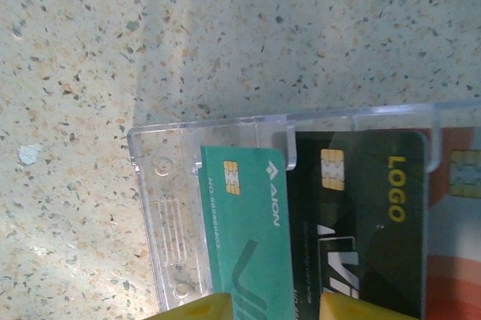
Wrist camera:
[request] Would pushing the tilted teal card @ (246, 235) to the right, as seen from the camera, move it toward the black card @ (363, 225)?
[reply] yes
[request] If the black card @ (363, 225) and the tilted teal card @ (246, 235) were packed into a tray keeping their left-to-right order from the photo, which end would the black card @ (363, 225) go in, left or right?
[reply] right
